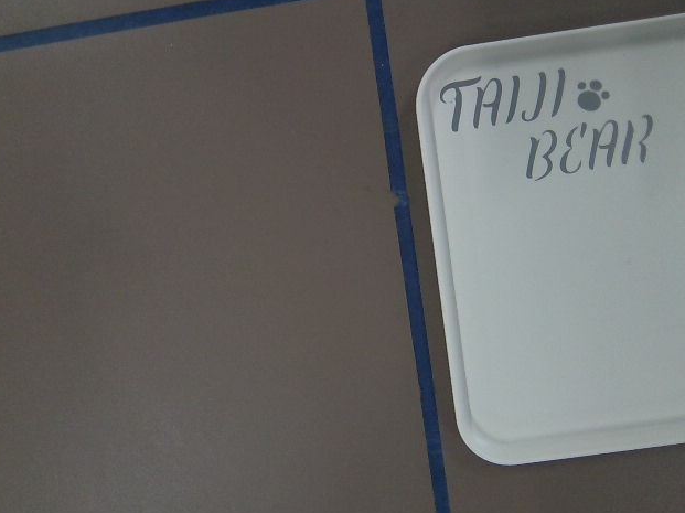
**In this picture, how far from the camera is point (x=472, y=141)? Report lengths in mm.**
It's about 326 mm away.

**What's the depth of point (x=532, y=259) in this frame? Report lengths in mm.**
Around 332 mm.

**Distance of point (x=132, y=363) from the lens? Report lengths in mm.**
The depth is 349 mm.

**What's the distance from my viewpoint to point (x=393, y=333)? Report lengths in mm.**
It's about 341 mm away.

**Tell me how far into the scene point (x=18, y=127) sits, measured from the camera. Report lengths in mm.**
Looks like 335 mm.

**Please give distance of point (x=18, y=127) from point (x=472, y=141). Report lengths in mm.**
Around 296 mm, point to point.

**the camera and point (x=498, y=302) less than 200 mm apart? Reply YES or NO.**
NO

